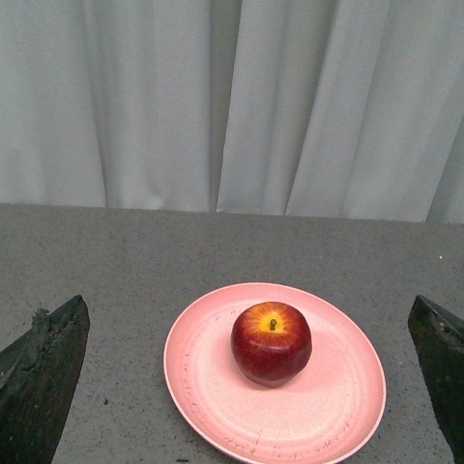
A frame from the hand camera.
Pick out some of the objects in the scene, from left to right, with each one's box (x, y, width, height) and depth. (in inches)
1. pink plate: [163, 283, 223, 181]; 14.9 in
2. red apple: [230, 302, 82, 86]; 14.2 in

